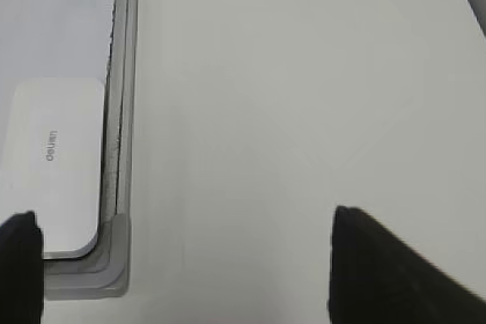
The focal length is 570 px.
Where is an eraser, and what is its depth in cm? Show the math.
Position in the image: (51, 163)
Edges: (1, 164), (100, 171)
Span in the image = √((100 − 1)² + (171 − 164)²) = 99 px
True span ≈ 6.1 cm
Distance = focal length × true span ÷ span in the image = 570 × 6.1 ÷ 99 = 35.1 cm
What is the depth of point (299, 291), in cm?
35.2
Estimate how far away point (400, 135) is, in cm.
42.9
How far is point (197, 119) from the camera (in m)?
0.431
